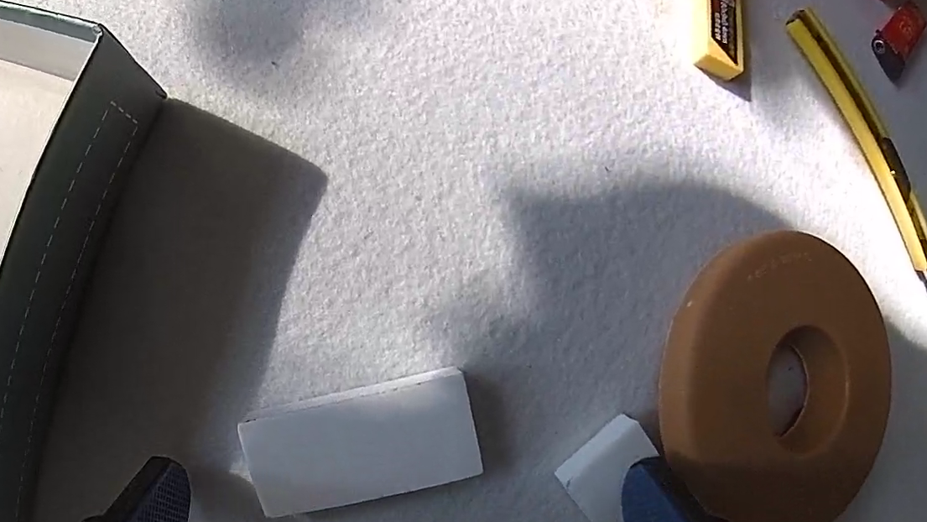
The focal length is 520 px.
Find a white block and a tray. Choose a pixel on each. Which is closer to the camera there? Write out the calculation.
White block: pixel (362, 451), depth ≈ 10.4 cm
Tray: pixel (23, 245), depth ≈ 7.5 cm
Comparison: 7.5 < 10.4
Closer: tray
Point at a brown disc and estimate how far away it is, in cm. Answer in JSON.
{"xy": [778, 379], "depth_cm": 12.2}
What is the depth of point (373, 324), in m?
0.114
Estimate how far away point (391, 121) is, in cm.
11.3
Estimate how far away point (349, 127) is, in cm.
11.2
